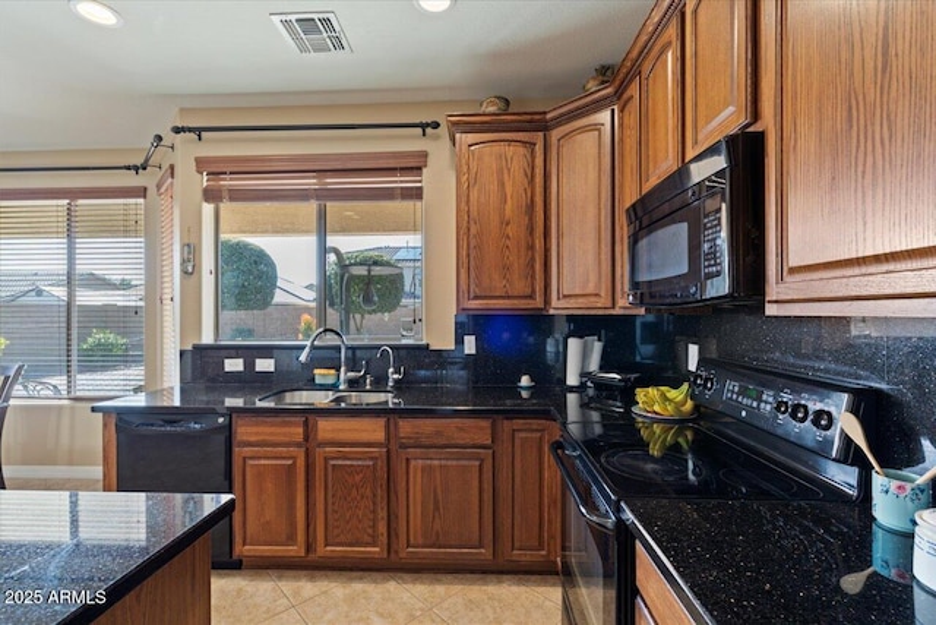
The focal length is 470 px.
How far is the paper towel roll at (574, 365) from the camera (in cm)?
260.7
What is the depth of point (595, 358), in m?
2.609
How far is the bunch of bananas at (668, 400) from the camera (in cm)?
185.3
